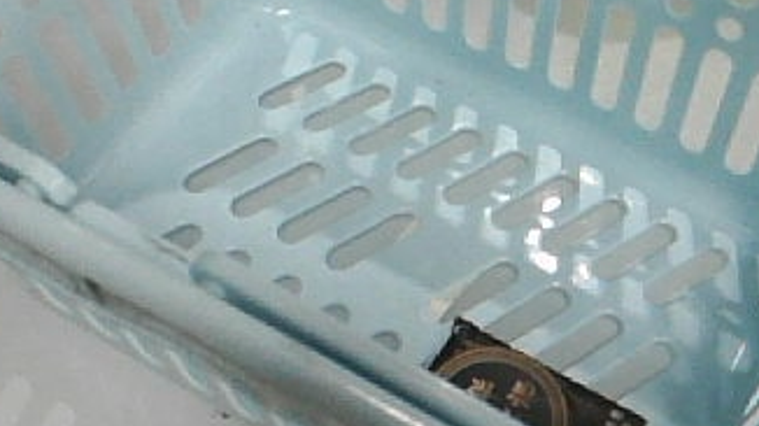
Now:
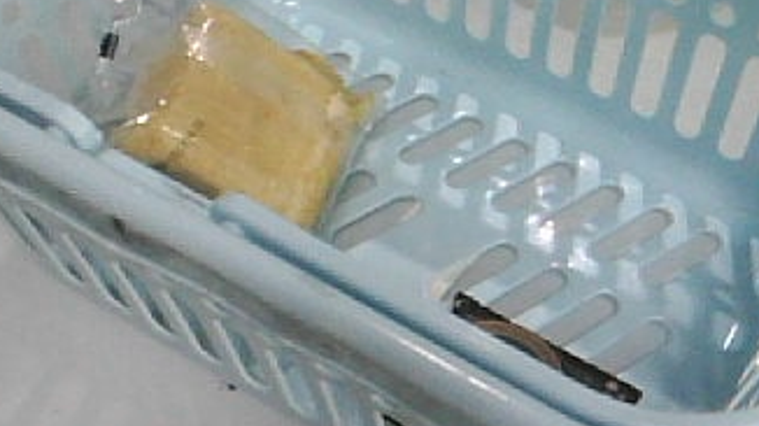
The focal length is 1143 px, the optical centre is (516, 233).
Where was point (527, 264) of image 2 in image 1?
[528, 283]
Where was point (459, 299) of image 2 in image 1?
[458, 323]
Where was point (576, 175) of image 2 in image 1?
[578, 190]
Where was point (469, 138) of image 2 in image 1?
[467, 151]
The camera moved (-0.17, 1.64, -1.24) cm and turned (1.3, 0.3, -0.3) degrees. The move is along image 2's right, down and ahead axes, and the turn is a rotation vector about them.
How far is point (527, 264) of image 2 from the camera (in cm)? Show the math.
Match in image 1: (528, 283)
Lens distortion: small
With the camera's turn undone = (528, 283) rotated by (-1.3, -0.3, 0.3) degrees = (522, 309)
Parallax in y = 309 − 264 = 45 px
Pixels from centre = 309 − 233 = 76 px
Depth = (focal length × move down − pixels from centre × move ahead) ÷ parallax = (1143 × 1.64 − 76 × (-1.24)) ÷ 45 = (1874.52 − (-94.24)) ÷ 45 = 1968.76 ÷ 45 = 43.8 cm
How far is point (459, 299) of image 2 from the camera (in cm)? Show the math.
Match in image 1: (458, 323)
Lens distortion: small
With the camera's turn undone = (458, 323) rotated by (-1.3, -0.3, 0.3) degrees = (451, 349)
Parallax in y = 349 − 299 = 50 px
Pixels from centre = 349 − 233 = 116 px
Depth = (focal length × move down − pixels from centre × move ahead) ÷ parallax = (1143 × 1.64 − 116 × (-1.24)) ÷ 50 = (1874.52 − (-143.84)) ÷ 50 = 2018.36 ÷ 50 = 40.4 cm
